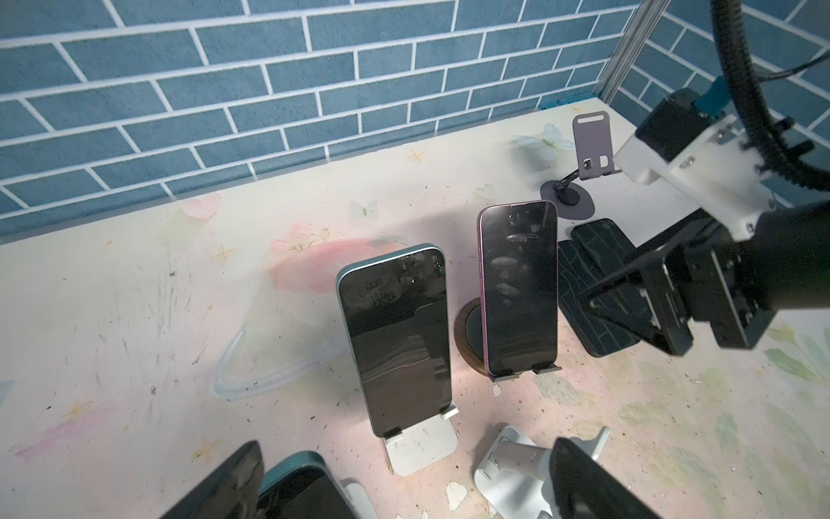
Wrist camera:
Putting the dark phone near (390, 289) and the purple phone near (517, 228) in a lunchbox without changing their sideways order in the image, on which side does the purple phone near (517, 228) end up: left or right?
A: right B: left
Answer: A: right
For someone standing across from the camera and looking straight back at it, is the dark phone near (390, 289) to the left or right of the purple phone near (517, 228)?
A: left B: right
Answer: B: right
